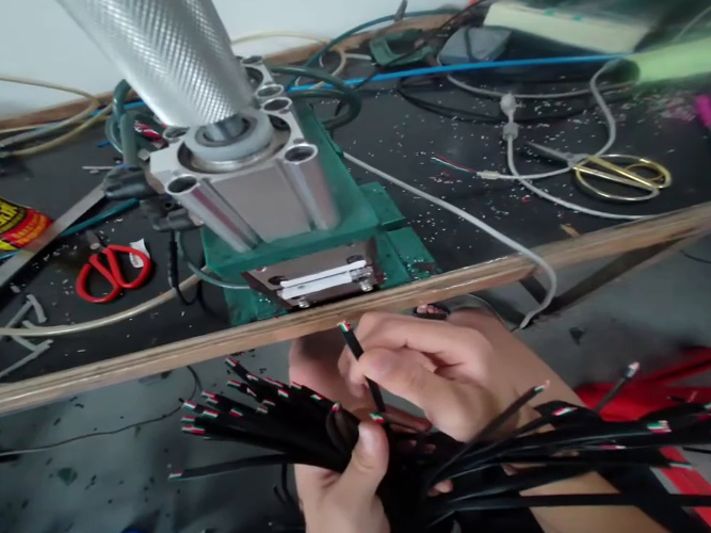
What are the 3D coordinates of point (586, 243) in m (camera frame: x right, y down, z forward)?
(0.189, -0.026, 0.286)

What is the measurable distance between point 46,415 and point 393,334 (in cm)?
141.8

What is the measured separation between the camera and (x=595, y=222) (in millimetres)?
316

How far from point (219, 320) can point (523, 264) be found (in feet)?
0.911

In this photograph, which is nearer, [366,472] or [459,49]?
[366,472]

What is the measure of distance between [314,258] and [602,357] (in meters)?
1.020

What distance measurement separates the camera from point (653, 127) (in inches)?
14.87

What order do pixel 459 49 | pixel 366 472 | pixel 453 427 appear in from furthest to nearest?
pixel 459 49, pixel 366 472, pixel 453 427

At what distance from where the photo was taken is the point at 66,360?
0.953 feet

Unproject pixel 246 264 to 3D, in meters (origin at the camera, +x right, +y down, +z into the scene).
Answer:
(-0.050, -0.001, 0.151)

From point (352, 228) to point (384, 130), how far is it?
353 millimetres

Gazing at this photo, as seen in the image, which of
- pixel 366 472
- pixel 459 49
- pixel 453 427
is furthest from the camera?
pixel 459 49

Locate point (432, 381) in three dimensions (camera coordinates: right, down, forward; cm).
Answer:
(3.8, 7.6, 17.4)

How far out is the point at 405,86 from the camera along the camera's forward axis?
48.5 cm

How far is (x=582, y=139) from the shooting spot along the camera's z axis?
0.377 metres

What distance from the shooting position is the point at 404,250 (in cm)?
29.7

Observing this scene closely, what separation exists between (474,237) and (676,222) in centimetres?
15.7

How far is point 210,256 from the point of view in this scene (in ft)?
0.489

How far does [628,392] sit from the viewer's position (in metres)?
0.690

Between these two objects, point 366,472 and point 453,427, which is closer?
point 453,427

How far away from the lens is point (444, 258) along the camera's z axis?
31.2 centimetres

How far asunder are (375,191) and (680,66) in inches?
17.17
